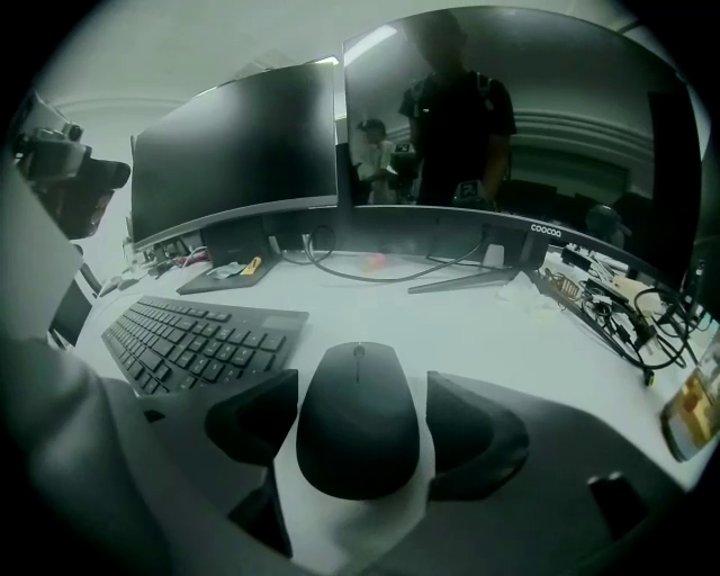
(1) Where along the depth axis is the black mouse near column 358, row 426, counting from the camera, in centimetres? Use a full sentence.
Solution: From the lens, the black mouse near column 358, row 426 is about 7.6 centimetres away.
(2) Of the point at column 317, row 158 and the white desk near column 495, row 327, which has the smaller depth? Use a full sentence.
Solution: Of the point at column 317, row 158 and the white desk near column 495, row 327, nearest the camera position is the white desk near column 495, row 327.
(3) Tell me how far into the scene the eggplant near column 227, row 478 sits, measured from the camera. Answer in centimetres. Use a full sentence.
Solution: The camera can't see the eggplant from here.
